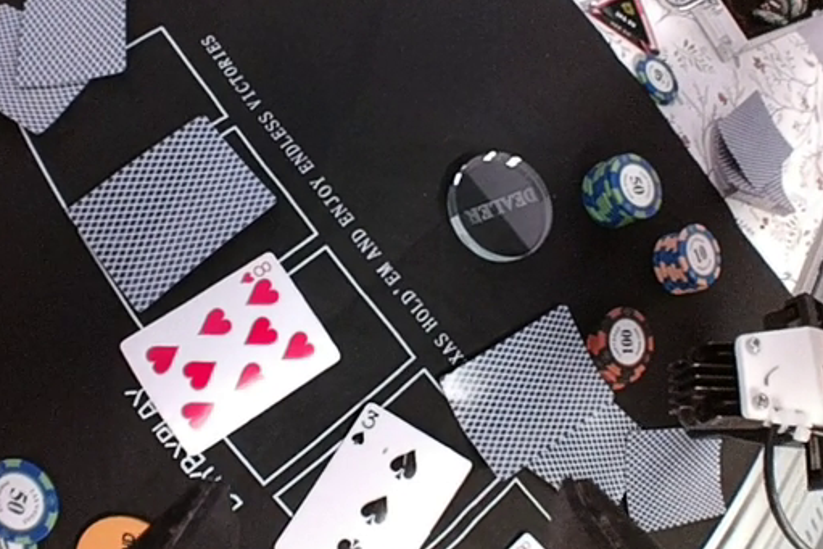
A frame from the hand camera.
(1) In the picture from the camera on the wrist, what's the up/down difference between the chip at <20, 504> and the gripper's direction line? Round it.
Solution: 10 centimeters down
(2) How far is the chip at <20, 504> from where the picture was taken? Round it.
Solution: 19 centimeters
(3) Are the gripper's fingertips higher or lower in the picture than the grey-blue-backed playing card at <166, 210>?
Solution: Lower
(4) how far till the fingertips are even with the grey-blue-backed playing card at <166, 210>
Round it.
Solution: 16 centimeters
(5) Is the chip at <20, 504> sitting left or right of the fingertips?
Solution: Left
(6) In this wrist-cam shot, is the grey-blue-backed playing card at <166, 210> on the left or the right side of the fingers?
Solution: Left
